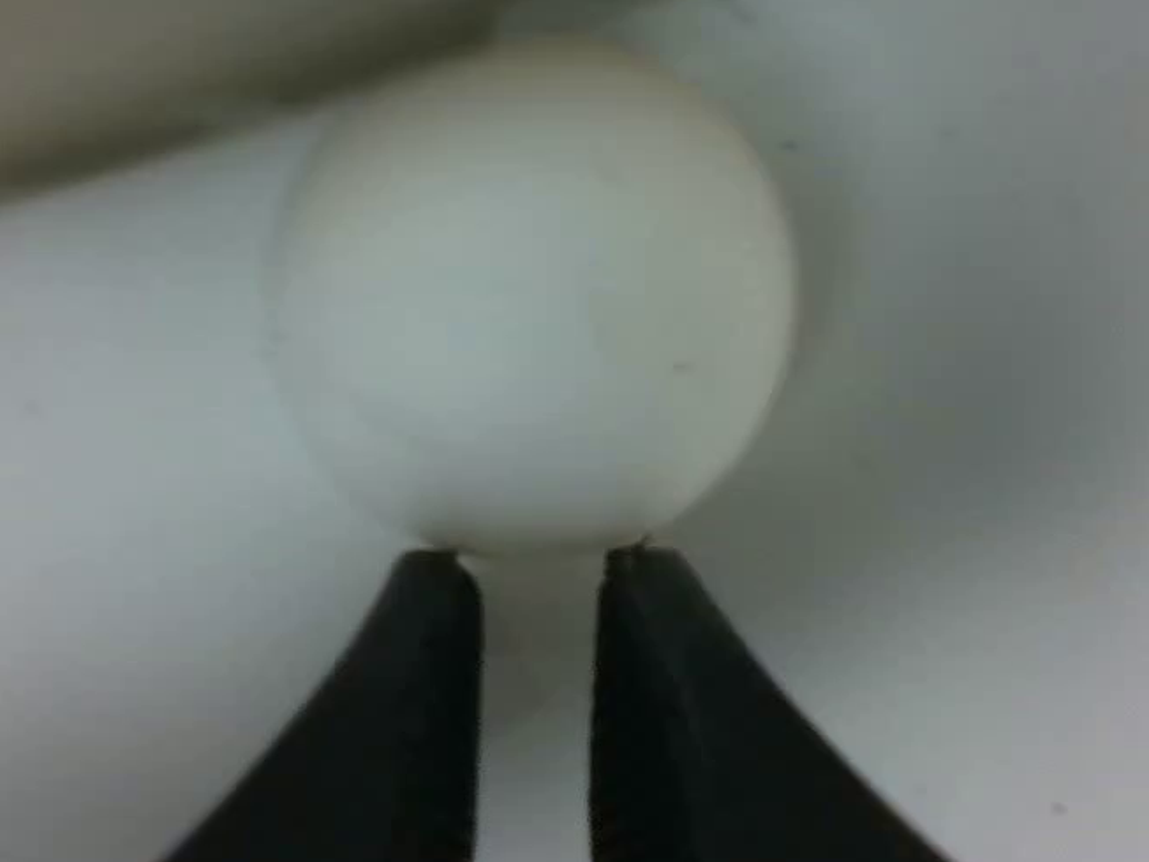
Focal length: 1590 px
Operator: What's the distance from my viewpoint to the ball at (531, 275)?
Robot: The ball at (531, 275) sits about 14.0 cm away.
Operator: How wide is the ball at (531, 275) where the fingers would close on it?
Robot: It measures about 4.6 cm.
